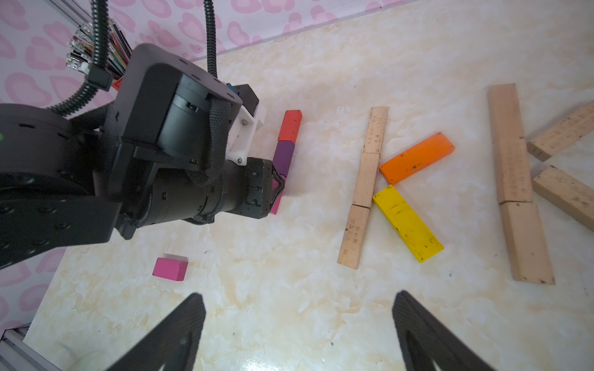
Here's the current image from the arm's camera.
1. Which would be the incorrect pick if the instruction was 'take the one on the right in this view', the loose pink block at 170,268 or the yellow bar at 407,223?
The loose pink block
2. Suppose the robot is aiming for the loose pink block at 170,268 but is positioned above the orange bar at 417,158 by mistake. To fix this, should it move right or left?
Left
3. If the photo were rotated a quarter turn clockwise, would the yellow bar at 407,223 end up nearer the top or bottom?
Bottom
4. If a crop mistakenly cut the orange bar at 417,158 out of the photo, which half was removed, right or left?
Right
